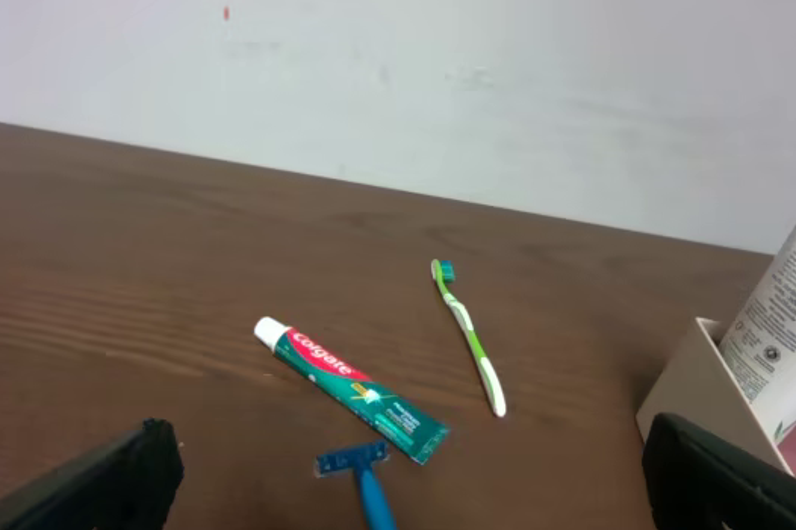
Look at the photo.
I need the approach-axis distance from the fingertips to the red-and-teal Colgate toothpaste tube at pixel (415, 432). A rough figure will do.
15 centimeters
I need the approach-axis distance from the fingertips to the green toothbrush. A rough figure will do.
34 centimeters
I need the approach-axis distance from the fingertips to the blue razor. A rough figure will do.
13 centimeters
Before approaching the blue razor, how far must I move horizontally and vertically to be lined up? A rough figure will do.
left 3 centimeters and down 15 centimeters
how much to nudge the hand left or right for the green toothbrush
A rough figure will do.
right 4 centimeters
lateral delta fingertips to the red-and-teal Colgate toothpaste tube
A rough figure will do.
right 1 centimeter
